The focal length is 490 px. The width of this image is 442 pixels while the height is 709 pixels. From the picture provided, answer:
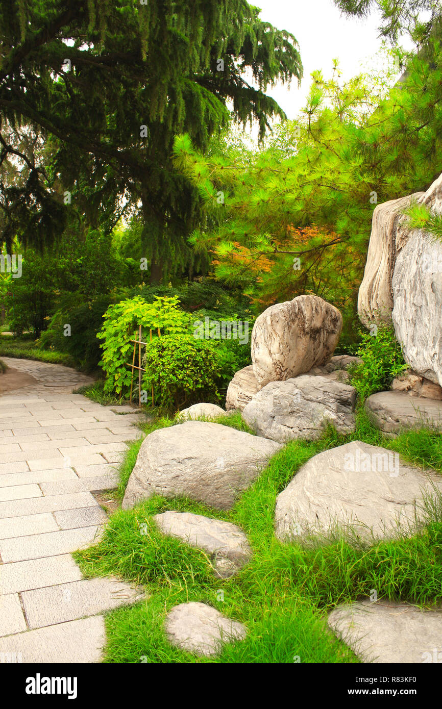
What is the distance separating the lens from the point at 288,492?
362 cm

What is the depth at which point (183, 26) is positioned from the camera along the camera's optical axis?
288 inches

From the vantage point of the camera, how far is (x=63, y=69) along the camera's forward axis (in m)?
8.70

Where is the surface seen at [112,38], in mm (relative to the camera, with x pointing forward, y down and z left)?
(8297, -5407, 1864)

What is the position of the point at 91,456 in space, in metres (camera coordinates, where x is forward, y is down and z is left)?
(5.29, 1.11, 1.42)

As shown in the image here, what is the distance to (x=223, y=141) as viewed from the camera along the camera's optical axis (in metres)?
20.4

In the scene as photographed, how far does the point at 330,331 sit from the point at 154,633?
173 inches

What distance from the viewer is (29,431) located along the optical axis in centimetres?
636

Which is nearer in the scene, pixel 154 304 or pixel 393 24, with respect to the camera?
pixel 393 24

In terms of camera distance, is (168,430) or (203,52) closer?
(168,430)

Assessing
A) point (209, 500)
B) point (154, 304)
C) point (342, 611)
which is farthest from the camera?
point (154, 304)

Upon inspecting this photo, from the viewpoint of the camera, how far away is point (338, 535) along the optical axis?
2.95 meters

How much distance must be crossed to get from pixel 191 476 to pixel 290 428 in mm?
1265

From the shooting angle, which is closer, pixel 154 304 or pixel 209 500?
pixel 209 500

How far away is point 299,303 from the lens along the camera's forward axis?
569cm

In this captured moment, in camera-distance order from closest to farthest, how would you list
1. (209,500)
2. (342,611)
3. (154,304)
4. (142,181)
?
(342,611), (209,500), (154,304), (142,181)

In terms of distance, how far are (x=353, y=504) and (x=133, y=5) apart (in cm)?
861

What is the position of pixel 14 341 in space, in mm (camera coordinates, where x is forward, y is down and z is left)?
(18078, -485, 7712)

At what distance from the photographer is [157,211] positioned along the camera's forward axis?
373 inches

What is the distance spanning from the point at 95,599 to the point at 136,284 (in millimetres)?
11873

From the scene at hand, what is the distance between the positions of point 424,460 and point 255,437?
4.75ft

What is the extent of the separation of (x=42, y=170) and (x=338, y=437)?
9.00 metres

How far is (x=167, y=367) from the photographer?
637cm
